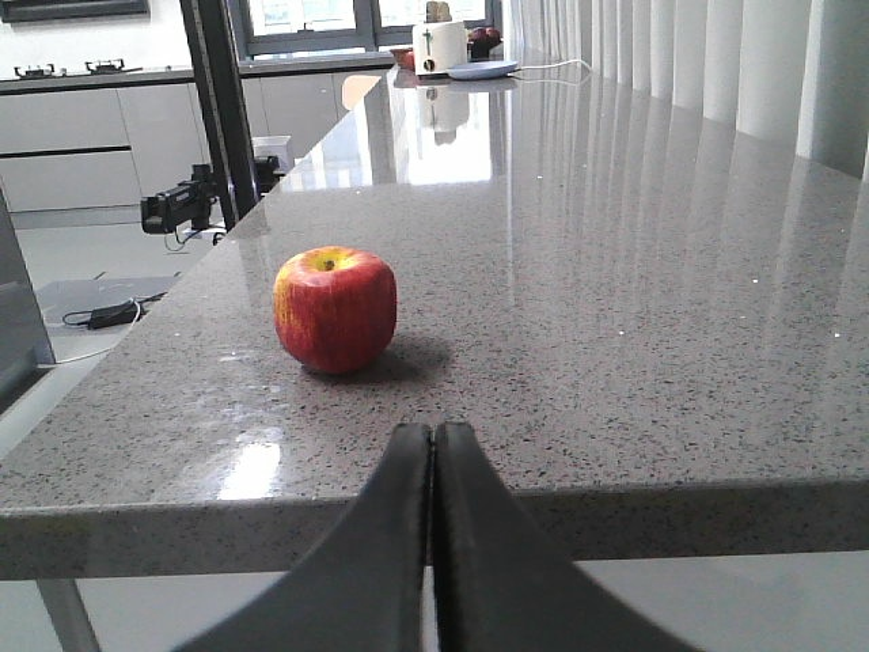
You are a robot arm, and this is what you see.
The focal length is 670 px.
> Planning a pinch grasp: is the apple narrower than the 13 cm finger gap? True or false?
true
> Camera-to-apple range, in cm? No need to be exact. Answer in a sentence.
From the viewpoint of this photo, the apple is 36 cm away.
